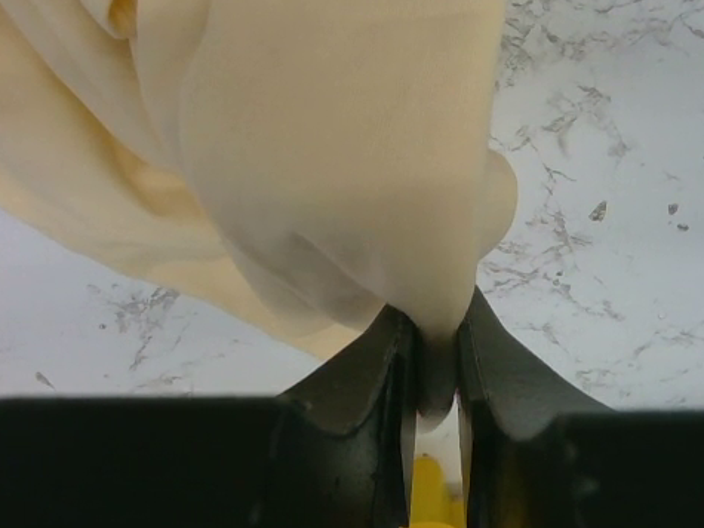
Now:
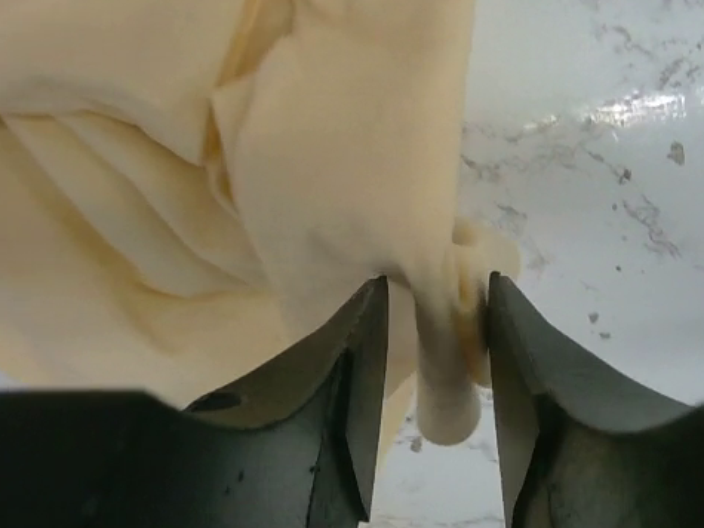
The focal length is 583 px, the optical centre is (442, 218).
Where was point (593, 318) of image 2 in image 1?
[672, 209]
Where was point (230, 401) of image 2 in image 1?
on the gripper
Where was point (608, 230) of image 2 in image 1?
[700, 116]
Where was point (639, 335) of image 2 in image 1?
out of view
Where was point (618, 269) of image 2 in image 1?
out of view
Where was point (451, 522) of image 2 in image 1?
hidden
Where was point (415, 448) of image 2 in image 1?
hidden
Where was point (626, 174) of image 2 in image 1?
out of view
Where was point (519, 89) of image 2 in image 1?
out of view
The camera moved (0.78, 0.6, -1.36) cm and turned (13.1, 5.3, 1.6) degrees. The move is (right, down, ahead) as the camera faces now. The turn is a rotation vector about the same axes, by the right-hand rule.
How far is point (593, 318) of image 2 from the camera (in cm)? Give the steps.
Match in image 1: (672, 209)
Lens distortion: small
With the camera's turn undone = (672, 209) rotated by (-13.1, -5.3, -1.6) degrees = (617, 337)
Shift in x = 617 − 593 = 24 px
Pixels from centre = 617 − 442 = 175 px
Depth = (focal length × move right − pixels from centre × move ahead) ÷ shift = (583 × 0.78 − 175 × (-1.36)) ÷ 24 = (454.74 − (-238)) ÷ 24 = 692.74 ÷ 24 = 28.9 cm
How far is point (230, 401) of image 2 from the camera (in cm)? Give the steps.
Match in image 1: it moves with the camera, so can't triangulate
Depth by eye ≈ 7.5 cm
